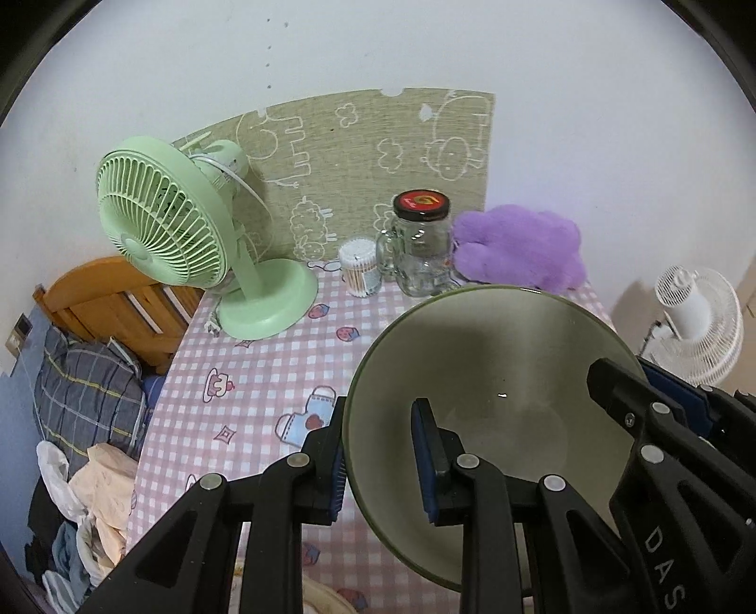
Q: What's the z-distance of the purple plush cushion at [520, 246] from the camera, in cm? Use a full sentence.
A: In camera coordinates, the purple plush cushion at [520, 246] has a depth of 37.1cm.
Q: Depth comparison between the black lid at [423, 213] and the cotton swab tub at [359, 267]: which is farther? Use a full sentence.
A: From the camera's viewpoint, the farther of the black lid at [423, 213] and the cotton swab tub at [359, 267] is the cotton swab tub.
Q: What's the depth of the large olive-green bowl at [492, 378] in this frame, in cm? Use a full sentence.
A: The camera is separated from the large olive-green bowl at [492, 378] by 13.3cm.
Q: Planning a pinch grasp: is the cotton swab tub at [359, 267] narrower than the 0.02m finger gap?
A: No.
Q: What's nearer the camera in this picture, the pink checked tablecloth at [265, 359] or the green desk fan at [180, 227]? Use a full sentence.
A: Out of the pink checked tablecloth at [265, 359] and the green desk fan at [180, 227], closest to the camera is the green desk fan.
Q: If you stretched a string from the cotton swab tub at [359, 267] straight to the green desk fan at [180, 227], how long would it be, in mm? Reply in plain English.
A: Straight-line distance, the cotton swab tub at [359, 267] to the green desk fan at [180, 227]: 239mm.
